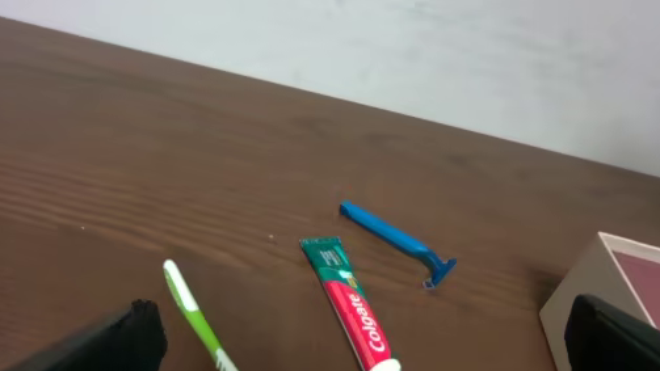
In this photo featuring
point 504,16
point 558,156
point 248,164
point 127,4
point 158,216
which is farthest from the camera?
point 558,156

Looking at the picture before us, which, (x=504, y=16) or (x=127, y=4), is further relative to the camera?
(x=127, y=4)

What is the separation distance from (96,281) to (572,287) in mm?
328

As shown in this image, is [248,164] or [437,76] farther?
[437,76]

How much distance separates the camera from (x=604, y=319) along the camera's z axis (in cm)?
8.0

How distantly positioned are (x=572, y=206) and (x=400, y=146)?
22.3cm

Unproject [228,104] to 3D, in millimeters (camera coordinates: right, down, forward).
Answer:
(-123, -100, 525)

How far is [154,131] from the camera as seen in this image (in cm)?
44.3

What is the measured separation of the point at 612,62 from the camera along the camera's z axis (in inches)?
21.31

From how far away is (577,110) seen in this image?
585mm

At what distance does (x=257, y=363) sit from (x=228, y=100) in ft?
1.165

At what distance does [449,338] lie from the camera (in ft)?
1.004

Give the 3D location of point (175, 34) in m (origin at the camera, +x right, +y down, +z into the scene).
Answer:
(-0.210, -0.205, 0.582)

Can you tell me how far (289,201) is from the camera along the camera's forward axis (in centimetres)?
39.6

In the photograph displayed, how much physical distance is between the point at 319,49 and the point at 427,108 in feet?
0.570

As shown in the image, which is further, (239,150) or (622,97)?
(622,97)

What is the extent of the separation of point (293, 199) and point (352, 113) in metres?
0.223

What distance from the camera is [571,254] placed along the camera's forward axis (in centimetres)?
42.2

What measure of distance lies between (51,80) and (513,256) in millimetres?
523

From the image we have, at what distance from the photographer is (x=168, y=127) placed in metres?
0.455

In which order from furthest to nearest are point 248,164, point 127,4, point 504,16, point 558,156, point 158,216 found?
point 558,156 → point 127,4 → point 504,16 → point 248,164 → point 158,216

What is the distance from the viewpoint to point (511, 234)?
1.411ft

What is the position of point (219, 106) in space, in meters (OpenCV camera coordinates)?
(-0.131, -0.094, 0.513)
